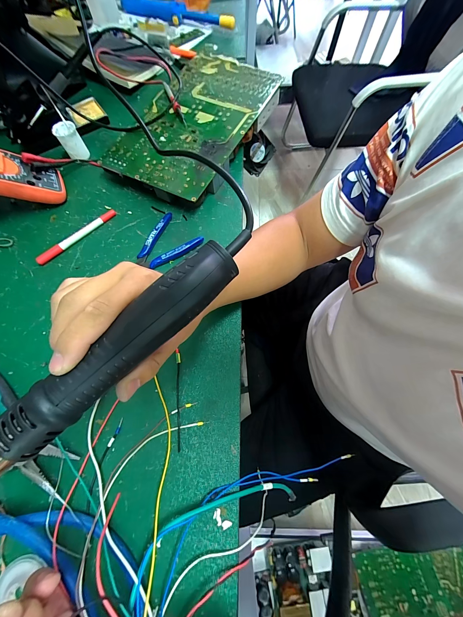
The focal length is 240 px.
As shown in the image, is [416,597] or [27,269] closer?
[27,269]

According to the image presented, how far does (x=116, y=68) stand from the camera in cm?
50.5

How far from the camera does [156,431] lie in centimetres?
28.8

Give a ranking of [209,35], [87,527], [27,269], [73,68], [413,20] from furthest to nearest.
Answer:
[413,20] → [209,35] → [73,68] → [27,269] → [87,527]

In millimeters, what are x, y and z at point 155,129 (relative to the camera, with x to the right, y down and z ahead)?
(-137, -321, 435)

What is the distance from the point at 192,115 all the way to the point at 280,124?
1.441m

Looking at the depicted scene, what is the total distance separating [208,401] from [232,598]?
0.186m

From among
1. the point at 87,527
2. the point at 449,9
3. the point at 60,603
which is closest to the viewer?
the point at 60,603

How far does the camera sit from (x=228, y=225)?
39.6 cm

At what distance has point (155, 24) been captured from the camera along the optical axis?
612 millimetres

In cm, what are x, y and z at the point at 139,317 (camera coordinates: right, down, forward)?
(-5.7, 0.6, 15.0)

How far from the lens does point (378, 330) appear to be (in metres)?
0.276

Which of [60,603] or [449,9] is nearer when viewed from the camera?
[60,603]

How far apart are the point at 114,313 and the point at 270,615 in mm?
951

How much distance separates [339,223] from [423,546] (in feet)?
1.583

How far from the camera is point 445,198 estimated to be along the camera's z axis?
0.200 metres

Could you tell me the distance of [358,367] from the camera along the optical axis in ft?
1.047

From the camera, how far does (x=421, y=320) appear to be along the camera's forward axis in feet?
0.724

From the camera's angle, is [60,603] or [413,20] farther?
[413,20]

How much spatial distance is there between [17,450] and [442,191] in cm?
35.4

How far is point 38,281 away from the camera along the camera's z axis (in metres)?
0.368

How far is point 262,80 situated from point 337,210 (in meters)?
0.365

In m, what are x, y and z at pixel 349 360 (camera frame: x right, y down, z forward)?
(0.164, 0.073, 0.338)
